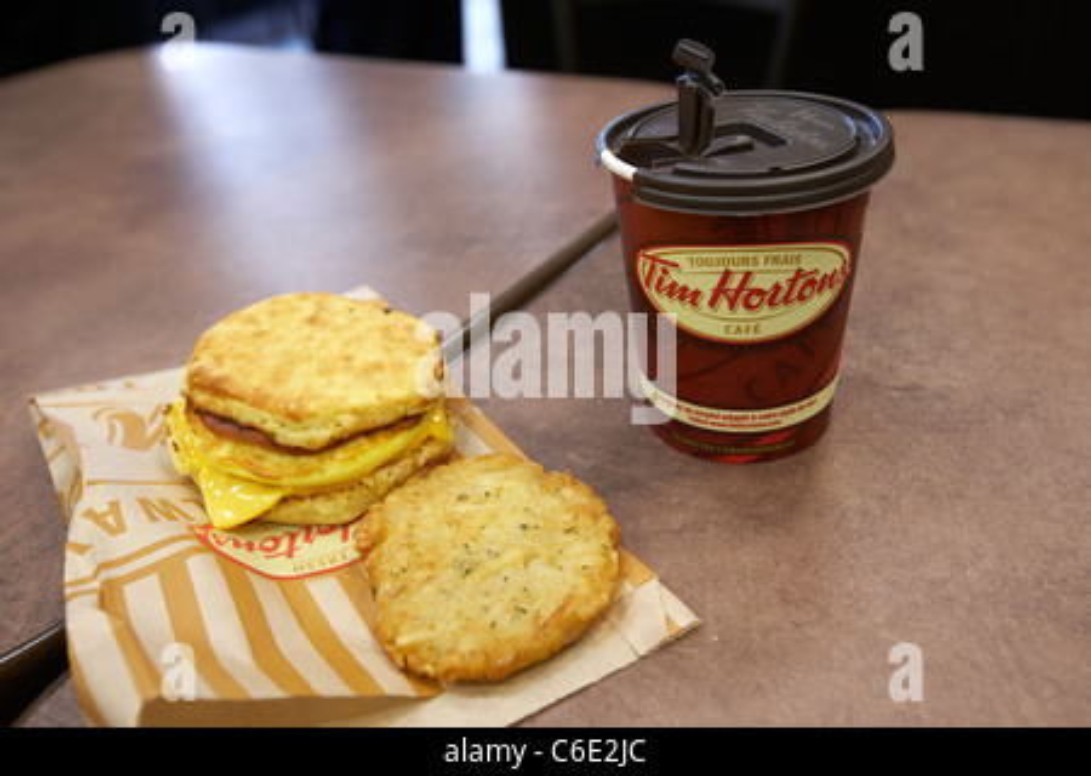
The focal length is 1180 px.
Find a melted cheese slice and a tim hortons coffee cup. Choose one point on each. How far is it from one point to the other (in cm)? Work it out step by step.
Melted cheese slice: pixel (263, 493), depth ≈ 37.3 cm
Tim hortons coffee cup: pixel (743, 250), depth ≈ 34.5 cm
Gap across the image ≈ 16.5 cm
Depth gap = 37.3 − 34.5 = 2.8 cm
Total distance = √(gap across the image² + depth gap²) = √(16.5² + 2.8²) = 16.7 cm
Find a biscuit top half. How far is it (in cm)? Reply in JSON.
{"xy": [316, 369], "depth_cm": 37.6}
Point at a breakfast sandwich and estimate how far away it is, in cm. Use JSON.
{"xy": [309, 411], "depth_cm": 36.2}
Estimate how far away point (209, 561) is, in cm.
35.9
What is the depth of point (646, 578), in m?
0.348
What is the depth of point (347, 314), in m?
0.405
